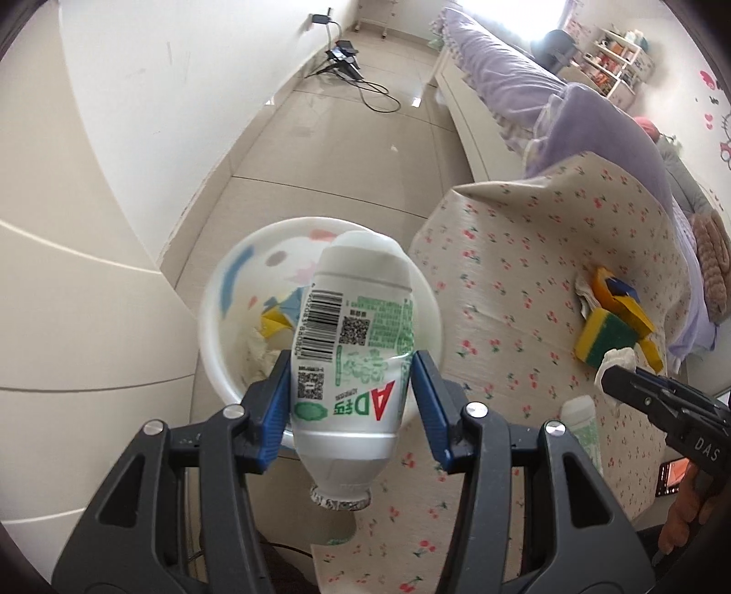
distance camera to the surface at (384, 360): 106 mm.
which nearer the surface at (374, 324) or the surface at (272, 111): The surface at (374, 324).
depth to the surface at (183, 98): 326 mm.
the surface at (588, 203) camera range: 228 mm.
